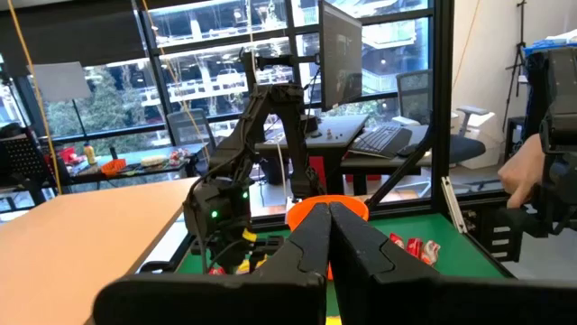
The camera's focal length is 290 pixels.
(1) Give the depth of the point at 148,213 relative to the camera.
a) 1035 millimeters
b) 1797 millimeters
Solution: a
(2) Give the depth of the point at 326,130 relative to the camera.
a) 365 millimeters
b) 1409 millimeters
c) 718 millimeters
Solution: b
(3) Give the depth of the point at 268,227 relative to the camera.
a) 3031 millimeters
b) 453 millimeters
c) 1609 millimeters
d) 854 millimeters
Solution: d
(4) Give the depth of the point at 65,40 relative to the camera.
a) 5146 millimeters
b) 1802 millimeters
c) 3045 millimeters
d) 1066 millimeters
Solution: c
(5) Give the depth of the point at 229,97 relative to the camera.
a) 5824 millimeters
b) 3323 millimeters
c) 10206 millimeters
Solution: b
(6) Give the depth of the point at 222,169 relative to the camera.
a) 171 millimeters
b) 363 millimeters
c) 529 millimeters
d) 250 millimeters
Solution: c
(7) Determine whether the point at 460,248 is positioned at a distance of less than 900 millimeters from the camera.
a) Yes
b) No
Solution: a
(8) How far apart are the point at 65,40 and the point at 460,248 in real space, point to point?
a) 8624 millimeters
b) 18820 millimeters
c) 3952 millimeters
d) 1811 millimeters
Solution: c
